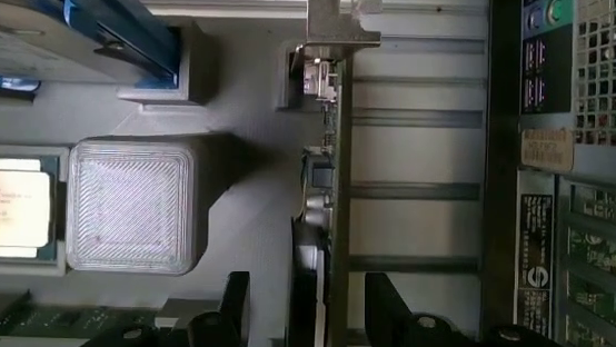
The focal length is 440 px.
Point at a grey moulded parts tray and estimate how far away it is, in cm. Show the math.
Pixel: (142, 194)
Opposite edges: (154, 137), (154, 273)
Size in pixels = 273 - 137 = 136 px
Real size ~ 2.8 cm
Distance from the camera = focal length * real size / size in pixels = 440 * 2.8 / 136 = 9.1 cm
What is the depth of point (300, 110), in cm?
23.1
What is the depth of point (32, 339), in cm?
20.1
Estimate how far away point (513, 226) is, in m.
0.21
